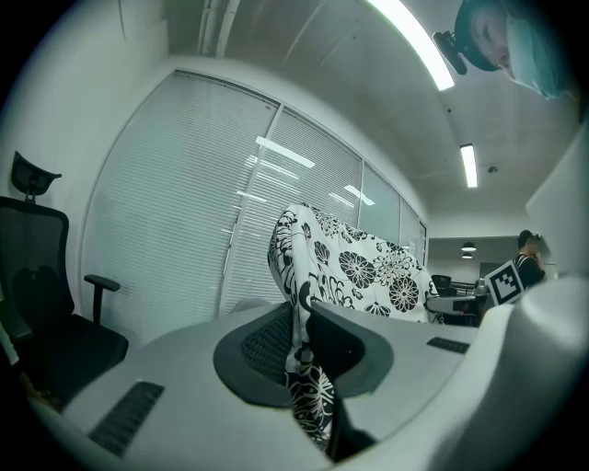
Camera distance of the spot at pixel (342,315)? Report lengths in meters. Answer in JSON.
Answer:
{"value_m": 0.073}
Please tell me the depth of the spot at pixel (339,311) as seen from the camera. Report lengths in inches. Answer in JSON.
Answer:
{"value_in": 3.1}
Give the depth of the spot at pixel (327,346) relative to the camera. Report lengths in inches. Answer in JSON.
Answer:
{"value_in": 2.7}
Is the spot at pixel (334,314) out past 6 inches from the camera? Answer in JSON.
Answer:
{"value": false}
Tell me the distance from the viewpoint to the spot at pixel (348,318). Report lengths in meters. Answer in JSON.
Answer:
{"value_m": 0.069}
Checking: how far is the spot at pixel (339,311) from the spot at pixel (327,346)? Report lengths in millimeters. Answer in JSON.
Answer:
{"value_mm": 23}
